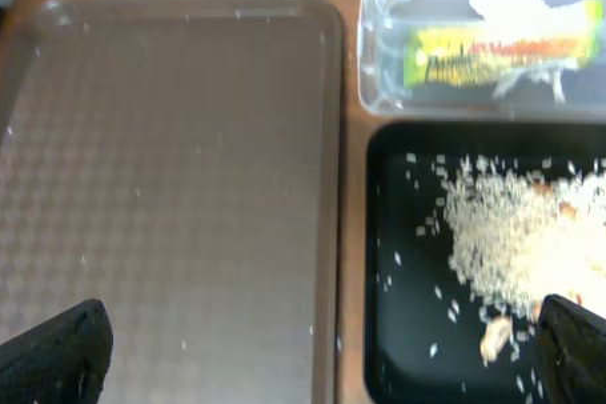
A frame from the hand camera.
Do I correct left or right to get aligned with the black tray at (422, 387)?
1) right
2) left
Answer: 1)
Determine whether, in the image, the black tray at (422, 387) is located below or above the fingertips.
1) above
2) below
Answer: 2)
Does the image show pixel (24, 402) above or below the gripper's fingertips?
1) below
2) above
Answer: 1)
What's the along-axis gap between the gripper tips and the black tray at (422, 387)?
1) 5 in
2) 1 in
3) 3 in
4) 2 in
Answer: 1)
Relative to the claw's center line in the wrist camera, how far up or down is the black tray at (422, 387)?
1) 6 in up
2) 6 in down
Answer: 2)
